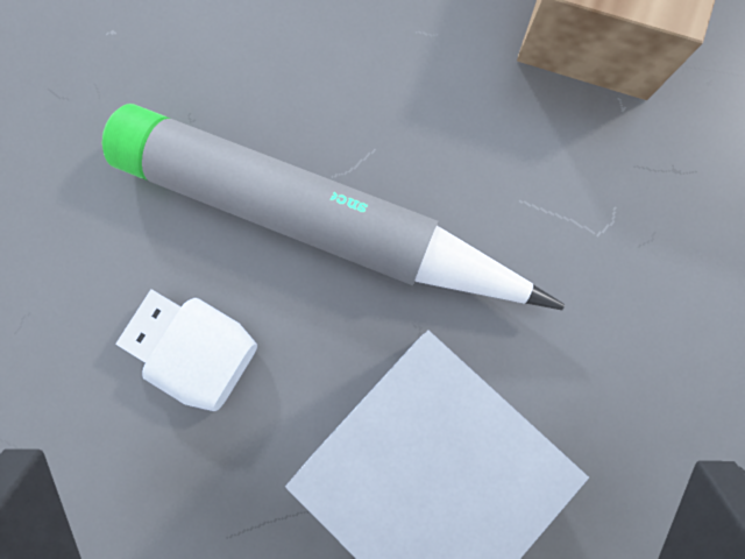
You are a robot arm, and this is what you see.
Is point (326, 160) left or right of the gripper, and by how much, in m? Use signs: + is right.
-0.011
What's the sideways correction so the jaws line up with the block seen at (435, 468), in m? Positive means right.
0.011
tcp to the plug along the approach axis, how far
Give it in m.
0.038
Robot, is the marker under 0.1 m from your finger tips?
yep
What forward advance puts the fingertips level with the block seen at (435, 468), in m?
0.005
